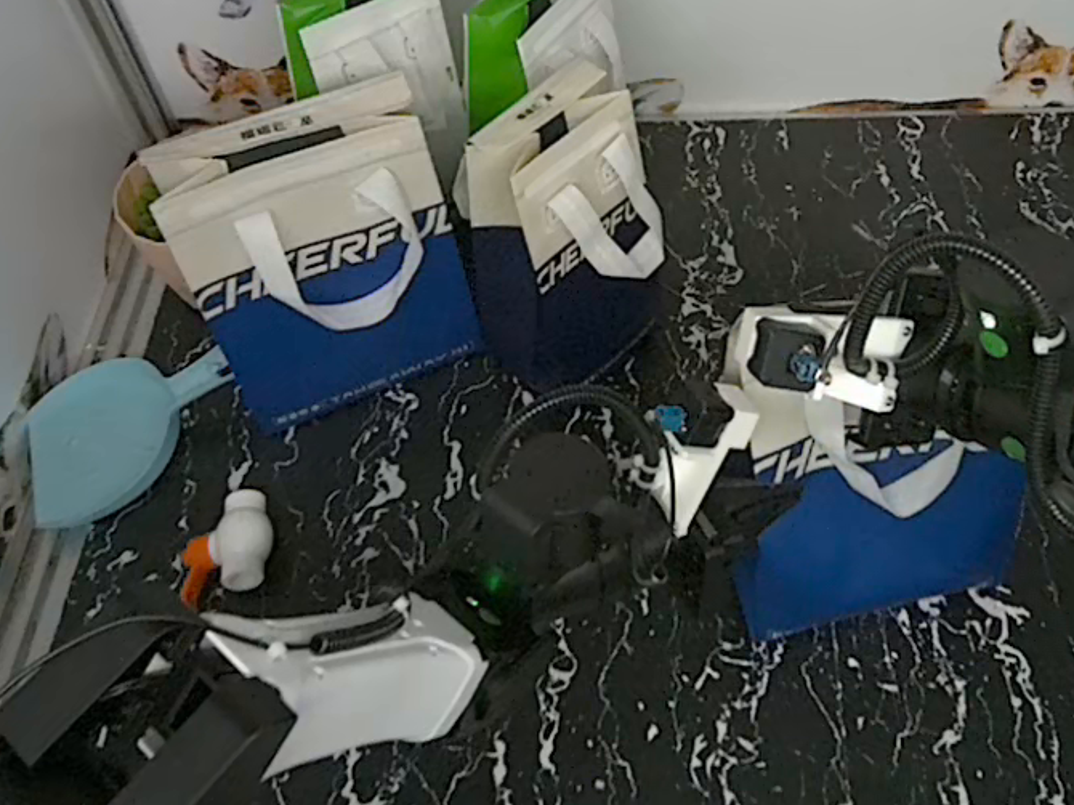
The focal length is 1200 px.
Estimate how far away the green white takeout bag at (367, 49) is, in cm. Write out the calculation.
Edge pixels: (289, 70), (445, 28)
Real span: about 12.9 cm
Span in pixels = sqrt((445 - 289)^2 + (70 - 28)^2) = 162 px
Depth = focal length * real span / span in pixels = 1200 * 12.9 / 162 = 95.6 cm
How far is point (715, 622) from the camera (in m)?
0.905
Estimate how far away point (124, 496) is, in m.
0.956
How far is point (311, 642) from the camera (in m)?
0.530
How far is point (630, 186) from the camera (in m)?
0.886
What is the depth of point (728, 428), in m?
0.722
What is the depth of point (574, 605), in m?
0.720
